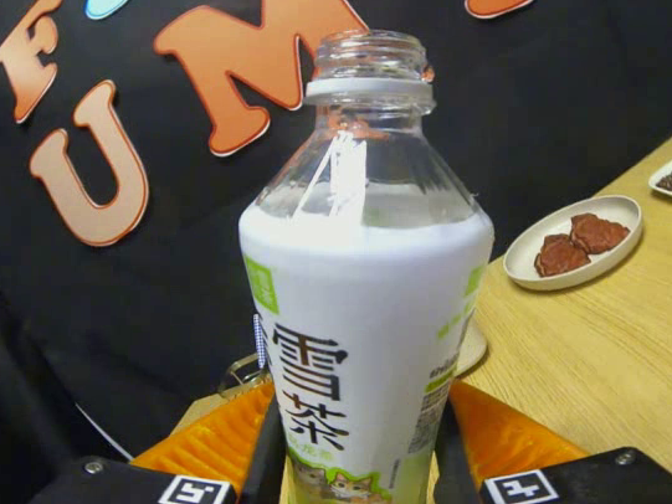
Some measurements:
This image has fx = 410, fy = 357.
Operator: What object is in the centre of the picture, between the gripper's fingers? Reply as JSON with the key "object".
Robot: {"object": "bottle"}
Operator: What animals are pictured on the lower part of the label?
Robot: The lower part of the label shows cartoon-like cats.
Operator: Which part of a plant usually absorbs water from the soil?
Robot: The roots
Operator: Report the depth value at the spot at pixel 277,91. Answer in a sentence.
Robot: Relative to the camera, the spot at pixel 277,91 sits at a depth of 58.3 cm.
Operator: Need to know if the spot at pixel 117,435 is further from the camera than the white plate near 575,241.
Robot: Yes
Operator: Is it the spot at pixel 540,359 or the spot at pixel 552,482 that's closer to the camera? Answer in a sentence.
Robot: Between the spot at pixel 540,359 and the spot at pixel 552,482, the one closer to the camera is the spot at pixel 552,482.
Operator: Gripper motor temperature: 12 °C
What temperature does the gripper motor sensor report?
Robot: 12 °C
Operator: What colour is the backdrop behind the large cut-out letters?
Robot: Black
